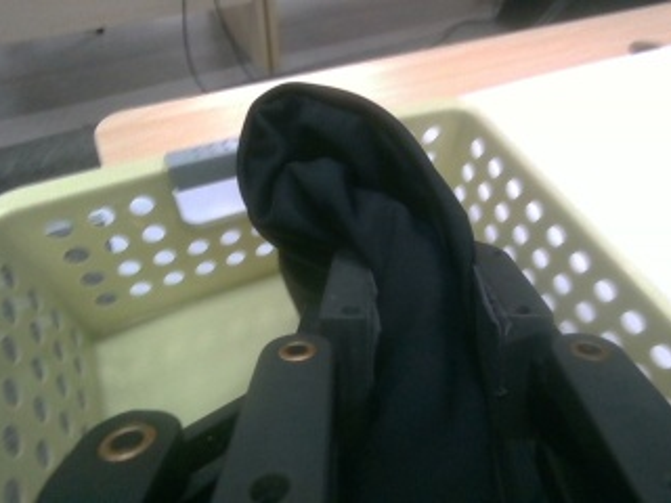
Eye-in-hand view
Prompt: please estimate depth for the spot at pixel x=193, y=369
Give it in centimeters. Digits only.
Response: 21.9

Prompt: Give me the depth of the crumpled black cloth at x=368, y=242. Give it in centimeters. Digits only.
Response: 10.1

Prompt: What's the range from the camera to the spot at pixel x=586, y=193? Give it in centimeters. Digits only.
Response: 30.1

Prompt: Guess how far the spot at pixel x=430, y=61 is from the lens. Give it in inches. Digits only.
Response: 16.9

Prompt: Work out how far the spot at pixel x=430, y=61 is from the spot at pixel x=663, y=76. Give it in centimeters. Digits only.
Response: 21.7

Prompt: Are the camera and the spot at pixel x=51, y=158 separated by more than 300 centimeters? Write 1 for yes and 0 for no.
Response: 0

